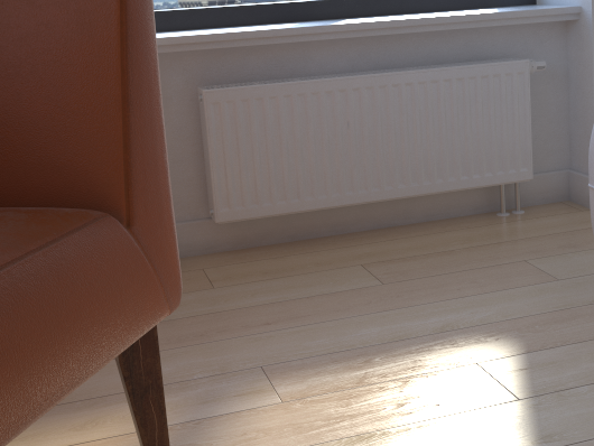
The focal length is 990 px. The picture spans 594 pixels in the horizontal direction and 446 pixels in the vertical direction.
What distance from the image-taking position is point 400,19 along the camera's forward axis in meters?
2.68

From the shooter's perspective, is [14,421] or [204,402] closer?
[14,421]

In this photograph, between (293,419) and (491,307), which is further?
(491,307)

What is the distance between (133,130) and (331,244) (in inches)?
56.5

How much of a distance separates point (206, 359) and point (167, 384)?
5.1 inches

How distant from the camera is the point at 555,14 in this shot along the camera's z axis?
2792mm

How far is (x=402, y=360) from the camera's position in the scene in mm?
1922

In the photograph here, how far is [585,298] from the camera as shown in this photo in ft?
7.08

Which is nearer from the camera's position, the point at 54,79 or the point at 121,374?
the point at 54,79

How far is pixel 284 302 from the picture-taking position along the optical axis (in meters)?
2.32

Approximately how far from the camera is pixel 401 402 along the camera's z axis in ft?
5.71

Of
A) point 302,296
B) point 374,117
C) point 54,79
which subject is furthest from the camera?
point 374,117

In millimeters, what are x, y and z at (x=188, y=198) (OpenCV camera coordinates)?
(-290, -67, 2746)

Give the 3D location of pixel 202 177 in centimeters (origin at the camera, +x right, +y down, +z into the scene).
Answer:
(-25, -12, 274)

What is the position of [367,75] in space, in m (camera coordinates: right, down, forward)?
(0.19, -0.40, 2.67)

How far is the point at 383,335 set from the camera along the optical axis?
81.0 inches

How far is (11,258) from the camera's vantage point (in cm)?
115

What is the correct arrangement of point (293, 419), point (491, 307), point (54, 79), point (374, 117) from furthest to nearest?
1. point (374, 117)
2. point (491, 307)
3. point (293, 419)
4. point (54, 79)

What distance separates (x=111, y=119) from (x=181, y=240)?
1.41 meters

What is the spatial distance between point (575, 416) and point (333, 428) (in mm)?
400

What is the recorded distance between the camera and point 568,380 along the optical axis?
176 centimetres

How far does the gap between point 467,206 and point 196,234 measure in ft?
2.64

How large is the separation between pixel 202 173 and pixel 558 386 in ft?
4.27
